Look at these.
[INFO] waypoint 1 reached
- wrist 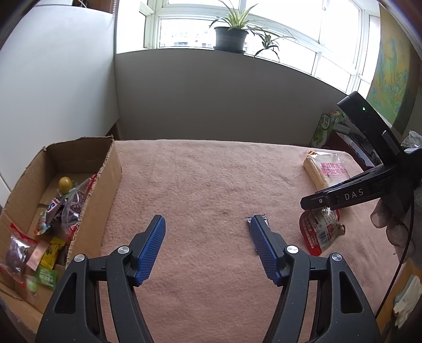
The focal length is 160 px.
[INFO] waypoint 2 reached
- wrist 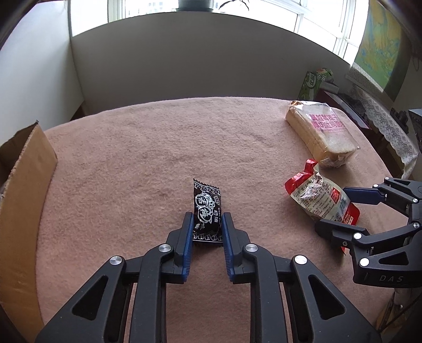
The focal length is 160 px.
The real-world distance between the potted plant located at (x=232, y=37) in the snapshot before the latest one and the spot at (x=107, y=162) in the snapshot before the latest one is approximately 67.9 cm.
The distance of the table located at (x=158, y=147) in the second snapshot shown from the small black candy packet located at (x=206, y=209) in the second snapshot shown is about 9.1 cm.
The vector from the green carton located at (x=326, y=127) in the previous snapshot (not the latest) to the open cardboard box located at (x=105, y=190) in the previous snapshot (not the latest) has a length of 102.9 cm.
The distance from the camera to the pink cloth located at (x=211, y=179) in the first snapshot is 24.4 cm.
